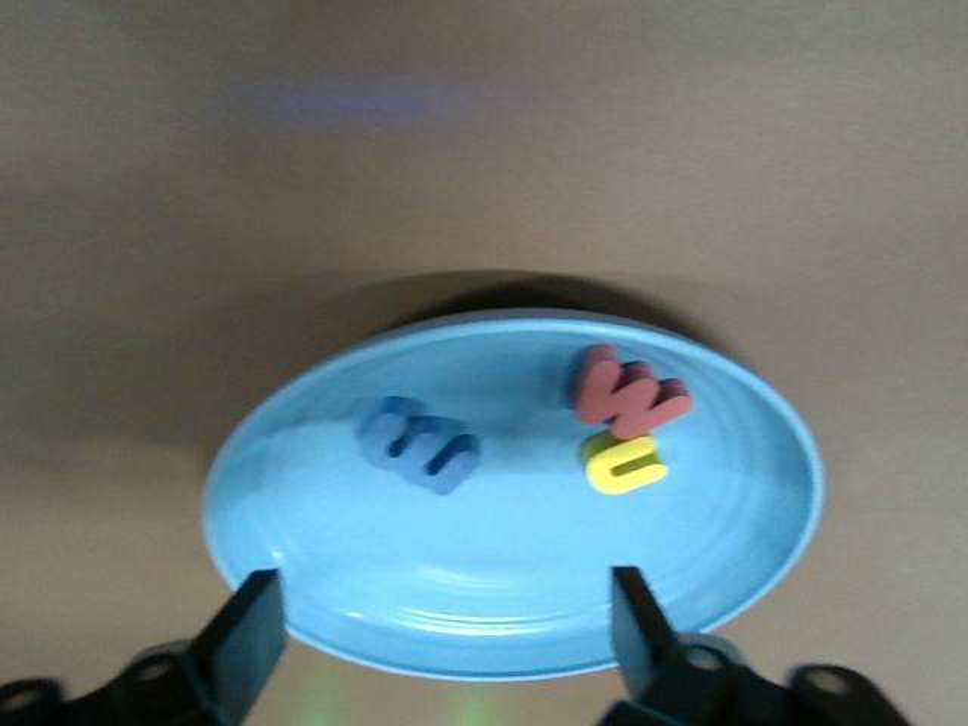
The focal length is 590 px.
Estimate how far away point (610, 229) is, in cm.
14.6
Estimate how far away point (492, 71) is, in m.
0.122
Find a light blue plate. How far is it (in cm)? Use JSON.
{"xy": [515, 590], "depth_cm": 24.5}
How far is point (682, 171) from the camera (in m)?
0.137
